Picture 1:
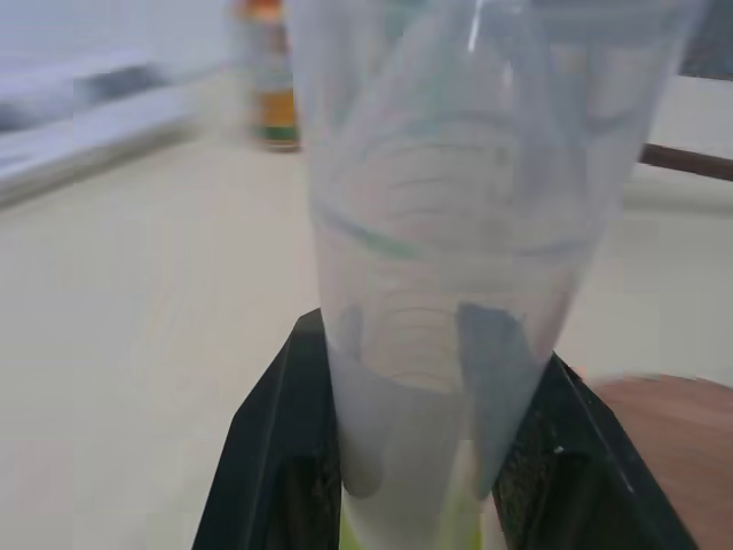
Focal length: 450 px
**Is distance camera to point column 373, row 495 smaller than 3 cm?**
No

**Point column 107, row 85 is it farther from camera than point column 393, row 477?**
Yes

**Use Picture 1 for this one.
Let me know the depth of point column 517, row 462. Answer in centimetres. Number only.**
6.7

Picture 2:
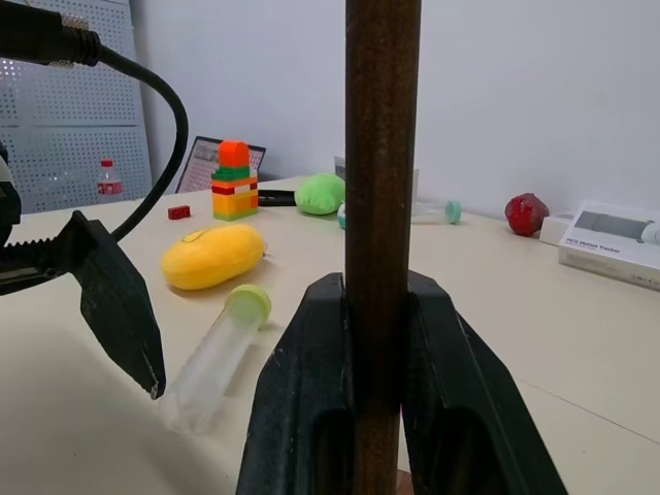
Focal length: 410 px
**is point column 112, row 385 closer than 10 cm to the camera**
No

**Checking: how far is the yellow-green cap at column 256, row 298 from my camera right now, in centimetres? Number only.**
31.8

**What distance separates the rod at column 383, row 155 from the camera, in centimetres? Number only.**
7.1

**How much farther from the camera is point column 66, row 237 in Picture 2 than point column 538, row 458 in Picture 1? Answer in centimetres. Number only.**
9.5

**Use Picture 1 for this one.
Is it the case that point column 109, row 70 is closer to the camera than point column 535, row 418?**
No

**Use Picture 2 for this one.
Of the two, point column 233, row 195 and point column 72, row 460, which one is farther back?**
point column 233, row 195

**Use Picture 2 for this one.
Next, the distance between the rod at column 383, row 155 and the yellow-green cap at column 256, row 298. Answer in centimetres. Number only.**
26.1

